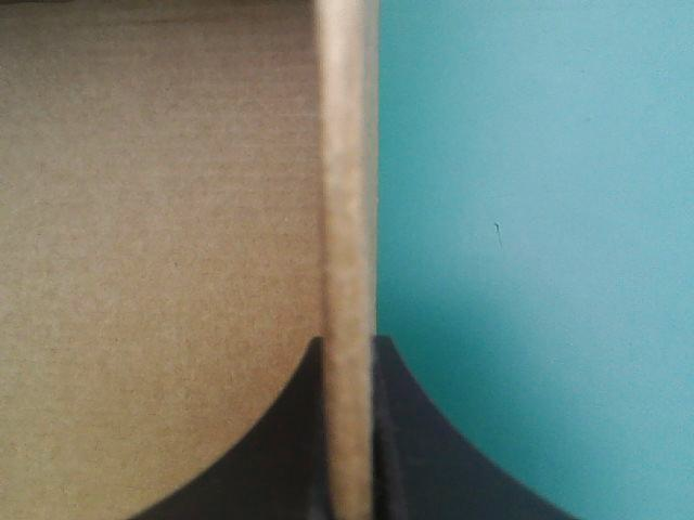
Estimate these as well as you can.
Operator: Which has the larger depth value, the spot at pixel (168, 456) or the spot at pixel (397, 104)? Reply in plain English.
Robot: Measured from the camera, the farther of the spot at pixel (168, 456) and the spot at pixel (397, 104) is the spot at pixel (397, 104).
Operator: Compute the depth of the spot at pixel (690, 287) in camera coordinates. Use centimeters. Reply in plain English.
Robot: The spot at pixel (690, 287) lies at roughly 29.5 centimeters from the camera.
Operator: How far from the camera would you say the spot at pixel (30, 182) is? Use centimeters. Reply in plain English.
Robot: In camera coordinates, the spot at pixel (30, 182) has a depth of 15.7 centimeters.
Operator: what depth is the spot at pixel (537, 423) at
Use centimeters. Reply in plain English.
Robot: Measured from the camera, the spot at pixel (537, 423) is 30.0 centimeters away.
